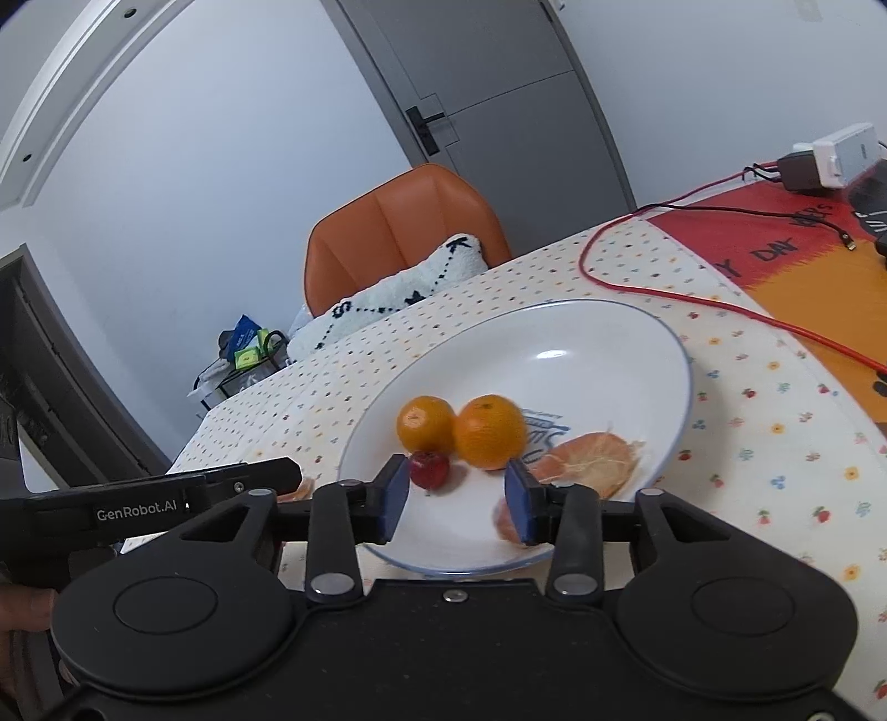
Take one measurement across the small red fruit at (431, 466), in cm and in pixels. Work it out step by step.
Actual size ~ 2.3 cm
Endpoints: (431, 452), (431, 491)
Size in the image = 491 - 452 = 39 px
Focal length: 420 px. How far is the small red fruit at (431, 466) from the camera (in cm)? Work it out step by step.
Distance = focal length * actual size / size in the image = 420 * 2.3 / 39 = 24.8 cm
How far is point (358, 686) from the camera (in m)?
0.037
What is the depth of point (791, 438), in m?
0.150
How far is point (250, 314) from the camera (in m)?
2.045
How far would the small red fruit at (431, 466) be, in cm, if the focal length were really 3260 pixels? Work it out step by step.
Distance = focal length * actual size / size in the image = 3260 * 2.3 / 39 = 192.3 cm
